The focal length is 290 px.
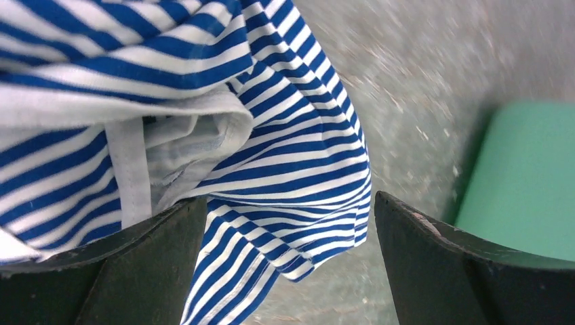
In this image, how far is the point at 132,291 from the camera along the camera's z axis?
8.1 centimetres

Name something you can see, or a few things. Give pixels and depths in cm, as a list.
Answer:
- blue-and-white striped cloth [285, 135]: 15.9 cm

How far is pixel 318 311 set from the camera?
0.227 meters

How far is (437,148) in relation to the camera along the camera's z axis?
24.0cm

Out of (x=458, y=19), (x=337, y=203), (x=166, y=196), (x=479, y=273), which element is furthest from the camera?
(x=458, y=19)

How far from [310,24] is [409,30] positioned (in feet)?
0.249

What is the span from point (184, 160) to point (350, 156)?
93mm

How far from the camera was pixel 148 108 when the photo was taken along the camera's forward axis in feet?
0.375

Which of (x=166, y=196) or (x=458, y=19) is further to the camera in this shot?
(x=458, y=19)

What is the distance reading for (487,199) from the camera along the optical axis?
0.771ft

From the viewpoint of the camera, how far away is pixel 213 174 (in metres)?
0.147

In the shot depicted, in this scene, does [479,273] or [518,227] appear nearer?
[479,273]

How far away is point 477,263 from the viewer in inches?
2.61

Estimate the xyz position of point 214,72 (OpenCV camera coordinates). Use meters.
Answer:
(-0.033, -0.039, 0.126)

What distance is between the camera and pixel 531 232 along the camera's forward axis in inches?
8.05

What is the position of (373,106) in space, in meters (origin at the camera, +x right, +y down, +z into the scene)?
(0.054, -0.037, 0.192)

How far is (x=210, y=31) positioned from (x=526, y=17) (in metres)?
0.274

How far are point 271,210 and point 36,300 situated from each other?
12.0 cm
